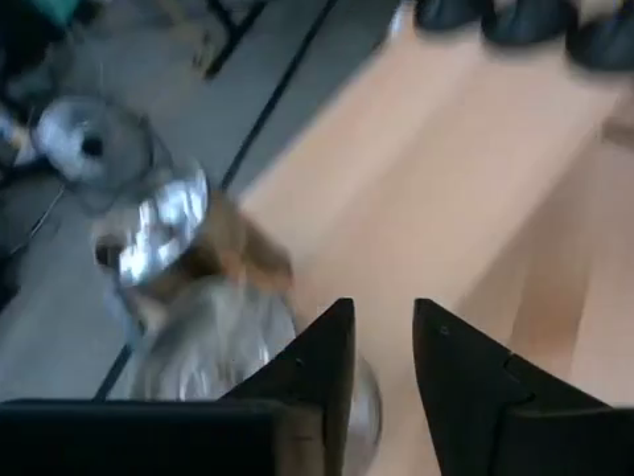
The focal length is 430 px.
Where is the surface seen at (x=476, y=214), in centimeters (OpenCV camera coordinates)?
(9.4, -1.4, 24.8)

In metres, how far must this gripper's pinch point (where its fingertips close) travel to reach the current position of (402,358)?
0.127

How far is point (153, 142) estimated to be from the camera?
220.2cm

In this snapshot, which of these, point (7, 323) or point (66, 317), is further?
point (7, 323)

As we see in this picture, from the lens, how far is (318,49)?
2322mm

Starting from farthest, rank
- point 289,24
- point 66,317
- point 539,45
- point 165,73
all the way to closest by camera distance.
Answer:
point 165,73, point 289,24, point 66,317, point 539,45

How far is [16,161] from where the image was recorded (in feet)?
9.309

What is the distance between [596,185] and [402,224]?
232mm

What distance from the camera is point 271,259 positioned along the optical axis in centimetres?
27.2

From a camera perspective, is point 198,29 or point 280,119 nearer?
point 280,119

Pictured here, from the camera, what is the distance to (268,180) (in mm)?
350

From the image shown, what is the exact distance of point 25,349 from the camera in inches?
82.30

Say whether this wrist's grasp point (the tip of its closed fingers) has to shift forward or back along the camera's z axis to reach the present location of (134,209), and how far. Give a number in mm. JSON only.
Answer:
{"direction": "forward", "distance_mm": 119}

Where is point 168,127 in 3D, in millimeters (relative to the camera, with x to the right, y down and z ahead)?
(-874, -652, 2585)

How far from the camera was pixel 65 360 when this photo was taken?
1.923 meters

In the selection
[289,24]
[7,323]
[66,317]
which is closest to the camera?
[66,317]

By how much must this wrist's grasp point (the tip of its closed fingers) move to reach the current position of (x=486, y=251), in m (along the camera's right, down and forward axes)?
(0.078, -0.012, 0.124)

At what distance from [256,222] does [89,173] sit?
2187 millimetres

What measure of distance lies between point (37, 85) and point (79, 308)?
2484 mm

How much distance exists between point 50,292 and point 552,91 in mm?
2515

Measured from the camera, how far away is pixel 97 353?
186.0 centimetres

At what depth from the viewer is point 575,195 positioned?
0.380 meters

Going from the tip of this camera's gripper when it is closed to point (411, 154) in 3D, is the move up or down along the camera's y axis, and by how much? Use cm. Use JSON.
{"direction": "up", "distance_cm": 7.9}

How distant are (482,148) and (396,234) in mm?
80

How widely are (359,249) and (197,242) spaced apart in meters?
0.104

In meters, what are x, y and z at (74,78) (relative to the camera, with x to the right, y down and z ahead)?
(-2.020, -1.331, 3.685)

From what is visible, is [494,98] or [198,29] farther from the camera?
[198,29]
